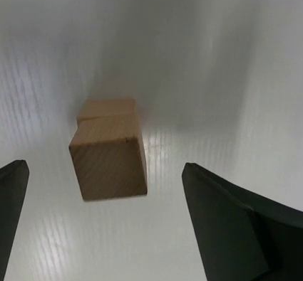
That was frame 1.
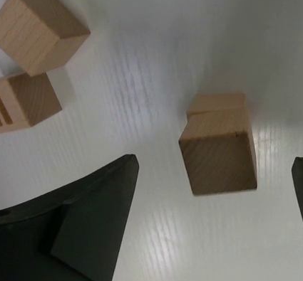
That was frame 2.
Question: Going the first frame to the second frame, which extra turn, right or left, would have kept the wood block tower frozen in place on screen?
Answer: Right

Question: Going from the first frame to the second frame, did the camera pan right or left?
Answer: Left

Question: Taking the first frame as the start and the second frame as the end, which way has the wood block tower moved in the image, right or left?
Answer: Right

